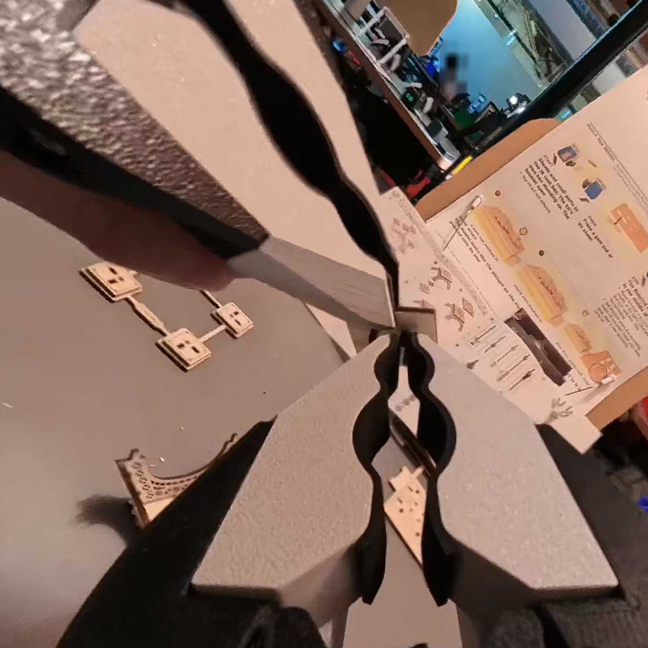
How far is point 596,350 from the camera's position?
467mm

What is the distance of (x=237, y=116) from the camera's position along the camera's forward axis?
9.8 cm

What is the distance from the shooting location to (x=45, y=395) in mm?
242

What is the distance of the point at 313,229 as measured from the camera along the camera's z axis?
4.30 inches

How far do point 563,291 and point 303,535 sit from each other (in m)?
0.507

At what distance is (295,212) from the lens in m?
0.106

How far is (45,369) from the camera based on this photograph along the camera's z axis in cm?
25.1

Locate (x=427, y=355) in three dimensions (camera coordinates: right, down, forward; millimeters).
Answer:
(29, 9, 116)

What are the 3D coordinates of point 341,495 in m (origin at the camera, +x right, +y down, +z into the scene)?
(0.004, 0.031, 0.075)

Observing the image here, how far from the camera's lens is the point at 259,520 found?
7.3cm

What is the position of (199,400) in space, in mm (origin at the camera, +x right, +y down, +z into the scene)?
(-75, 52, 297)

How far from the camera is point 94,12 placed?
0.263 feet

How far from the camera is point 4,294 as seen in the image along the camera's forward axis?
266 millimetres

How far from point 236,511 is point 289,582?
1.7 centimetres
